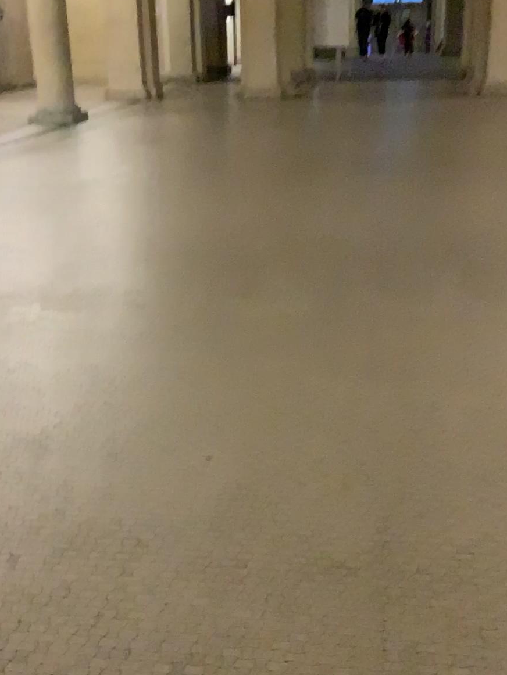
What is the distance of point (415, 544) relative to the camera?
2.64 metres

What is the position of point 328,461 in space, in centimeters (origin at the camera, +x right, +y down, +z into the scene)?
(26, 43, 315)

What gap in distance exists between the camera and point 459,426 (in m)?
3.39

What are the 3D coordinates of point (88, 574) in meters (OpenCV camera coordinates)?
(-0.46, 0.66, 2.52)

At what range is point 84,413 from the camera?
11.8 ft

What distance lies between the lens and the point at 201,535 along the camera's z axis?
271 centimetres

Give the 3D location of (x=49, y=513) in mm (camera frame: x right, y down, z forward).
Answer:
(-634, 547, 2842)

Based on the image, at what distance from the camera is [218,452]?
323cm

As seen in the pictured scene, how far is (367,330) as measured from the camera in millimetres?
4388

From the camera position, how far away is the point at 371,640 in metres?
2.23

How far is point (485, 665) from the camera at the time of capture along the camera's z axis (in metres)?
2.13

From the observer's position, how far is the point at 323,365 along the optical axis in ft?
13.1
